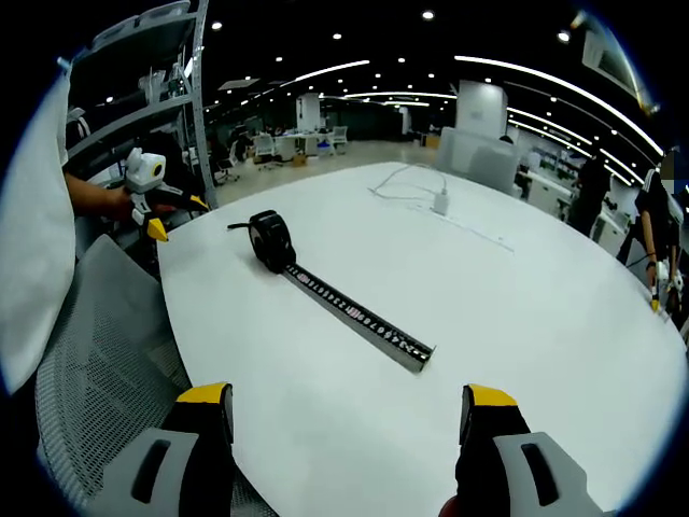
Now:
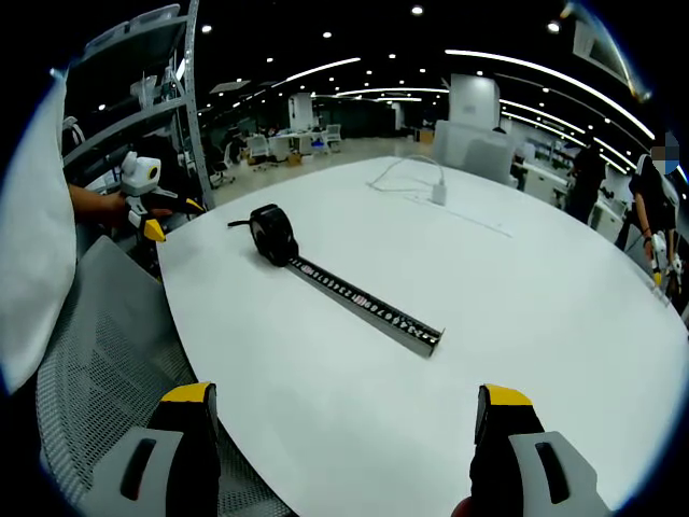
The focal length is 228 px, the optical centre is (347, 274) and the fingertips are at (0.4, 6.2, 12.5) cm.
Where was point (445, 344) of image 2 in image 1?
[435, 360]
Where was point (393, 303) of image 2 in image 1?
[386, 317]
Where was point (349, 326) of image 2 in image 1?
[341, 338]
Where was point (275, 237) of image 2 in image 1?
[272, 244]
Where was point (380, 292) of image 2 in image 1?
[374, 304]
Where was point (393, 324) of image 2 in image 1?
[385, 338]
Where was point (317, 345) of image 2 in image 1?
[308, 355]
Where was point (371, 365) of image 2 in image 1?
[361, 378]
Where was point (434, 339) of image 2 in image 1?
[425, 355]
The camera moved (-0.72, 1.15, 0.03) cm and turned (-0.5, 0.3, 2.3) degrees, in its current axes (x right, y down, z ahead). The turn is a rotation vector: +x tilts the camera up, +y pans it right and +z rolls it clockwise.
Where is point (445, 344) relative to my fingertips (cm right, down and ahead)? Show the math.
Same point in image 1: (435, 360)
Lens distortion: too large to triangulate
Estimated depth ≈ 21.8 cm
Right of the camera ≈ 10.3 cm
Down from the camera ≈ 7.4 cm
Offset = (right, down, depth) − fingertips = (10.3, 7.4, 21.8) − (0.4, 6.2, 12.5) = (9.9, 1.2, 9.3) cm
Between the fingers? no
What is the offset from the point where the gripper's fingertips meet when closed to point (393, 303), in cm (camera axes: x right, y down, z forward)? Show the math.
Same point in image 1: (386, 317)
Lens distortion: small
With the camera's turn undone = (386, 317) rotated by (0.5, -0.3, -2.3) degrees = (386, 313)
Parallax in y = 313 − 303 = 10 px
Pixels from centre = 313 − 274 = 39 px
Depth = (focal length × move down − pixels from centre × move ahead) / parallax = (228 × 1.15 − 39 × 0.03) / 10 = (262.2 − 1.17) / 10 = 261.03 / 10 = 26.1 cm
Right of the camera = (x − centre x) × depth / focal length = (393 − 347) × 26.1 / 228 = 5.3 cm
Down from the camera = (y − centre y) × depth / focal length = (303 − 274) × 26.1 / 228 = 3.3 cm
Offset = (right, down, depth) − fingertips = (5.3, 3.3, 26.1) − (0.4, 6.2, 12.5) = (4.9, -2.9, 13.6) cm
Between the fingers? no
